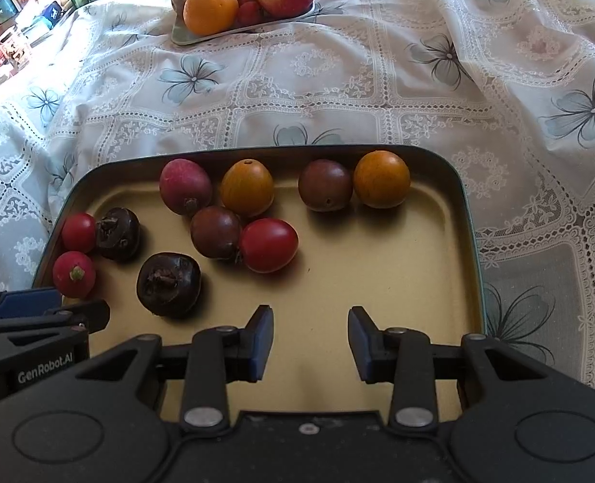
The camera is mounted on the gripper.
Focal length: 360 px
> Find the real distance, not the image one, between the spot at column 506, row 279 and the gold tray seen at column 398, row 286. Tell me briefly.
Around 7.1cm.
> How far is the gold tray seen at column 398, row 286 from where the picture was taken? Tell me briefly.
It's roughly 21.5cm from the lens.
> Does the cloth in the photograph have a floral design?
Yes, the cloth is decorated with flowers.
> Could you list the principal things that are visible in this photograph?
Gripper, tray, round fruit-like items, patterned cloth, dish of fruit
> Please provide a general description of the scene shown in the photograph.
A dark gripper extends over a gold-coloured tray holding several round, fruit-like items in red, orange, brown and nearly black tones. The tray rests on a pale patterned cloth decorated with flowers and lace-like designs. Part of a dish holding more fruit is visible at the top of the photograph.
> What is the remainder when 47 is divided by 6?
The remainder is 5.
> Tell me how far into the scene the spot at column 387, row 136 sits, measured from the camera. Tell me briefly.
Its depth is about 26.0cm.
